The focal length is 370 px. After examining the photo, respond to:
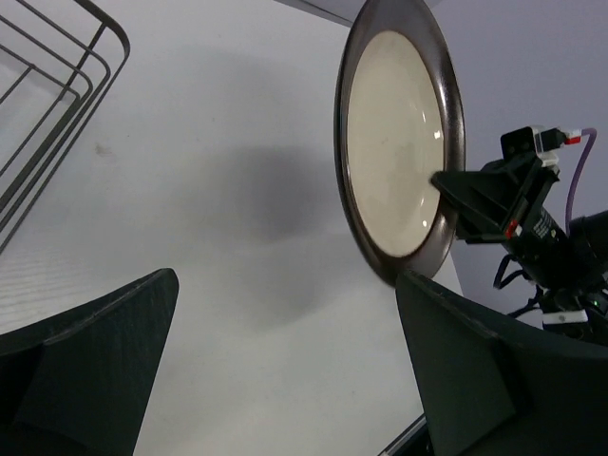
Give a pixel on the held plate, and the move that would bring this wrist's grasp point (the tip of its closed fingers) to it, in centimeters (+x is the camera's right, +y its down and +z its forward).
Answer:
(394, 142), offset (8.0, -8.8, 14.1)

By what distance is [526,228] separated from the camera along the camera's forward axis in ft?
1.136

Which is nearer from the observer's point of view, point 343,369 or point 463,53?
point 343,369

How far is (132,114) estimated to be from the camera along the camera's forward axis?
1.288 feet

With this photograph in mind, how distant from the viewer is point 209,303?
15.69 inches

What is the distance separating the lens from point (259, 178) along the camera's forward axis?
483 mm

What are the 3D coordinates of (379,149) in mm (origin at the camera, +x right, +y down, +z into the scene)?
(58, -62, 272)

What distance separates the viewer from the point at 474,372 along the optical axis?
8.4cm

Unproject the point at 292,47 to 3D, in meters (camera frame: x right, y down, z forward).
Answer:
(-0.013, -0.297, 0.588)

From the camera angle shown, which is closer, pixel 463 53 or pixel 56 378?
pixel 56 378

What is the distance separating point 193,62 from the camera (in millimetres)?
459

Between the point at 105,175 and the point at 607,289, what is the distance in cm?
51.0

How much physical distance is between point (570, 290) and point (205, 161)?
41.7 centimetres

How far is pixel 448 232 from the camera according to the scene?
0.359 m

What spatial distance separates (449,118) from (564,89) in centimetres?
44.3

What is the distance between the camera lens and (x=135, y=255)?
36.1 centimetres

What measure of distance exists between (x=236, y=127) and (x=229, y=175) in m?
0.070

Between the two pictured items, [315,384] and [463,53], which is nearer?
[315,384]
